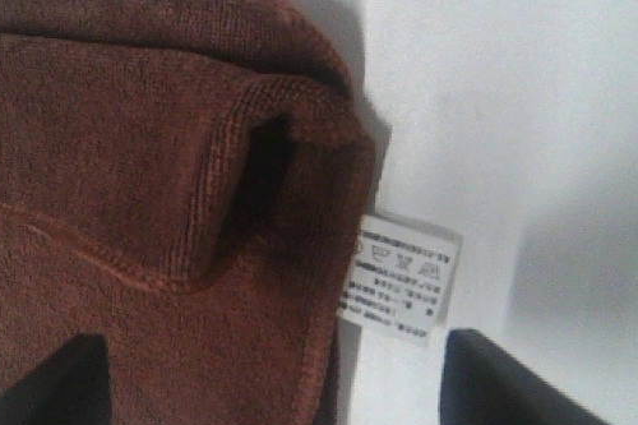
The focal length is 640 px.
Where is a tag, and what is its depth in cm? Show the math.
Location: (401, 272)
Endpoints: (382, 331), (412, 228)
Size in the image = sqrt((412 - 382)**2 + (331 - 228)**2) = 107 px
Real size ~ 2.6 cm
Distance = focal length * real size / size in the image = 640 * 2.6 / 107 = 15.6 cm
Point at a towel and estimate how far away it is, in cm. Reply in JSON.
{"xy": [151, 112], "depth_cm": 15.0}
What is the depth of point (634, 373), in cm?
12.9
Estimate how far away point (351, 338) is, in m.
0.159
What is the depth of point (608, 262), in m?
0.129
